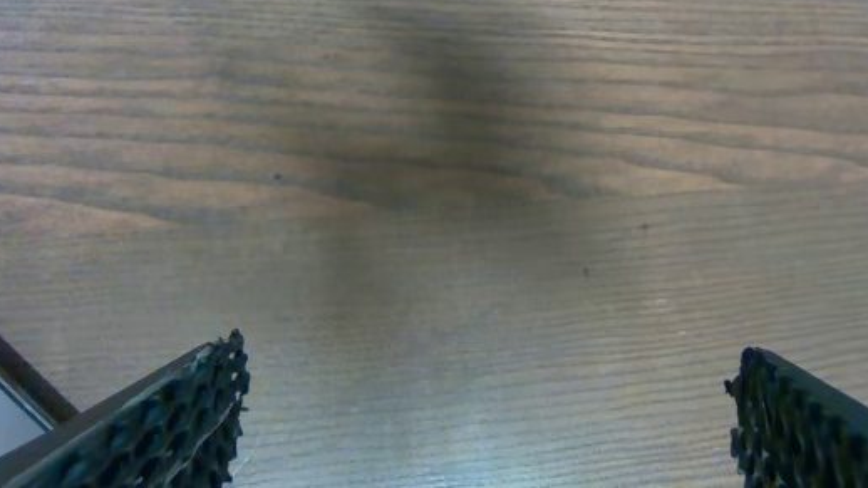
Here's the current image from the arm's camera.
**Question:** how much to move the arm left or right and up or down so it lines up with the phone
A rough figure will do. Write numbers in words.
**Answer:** eighteen centimetres to the left, then nine centimetres down

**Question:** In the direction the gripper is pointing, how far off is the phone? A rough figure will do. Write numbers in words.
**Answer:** six centimetres

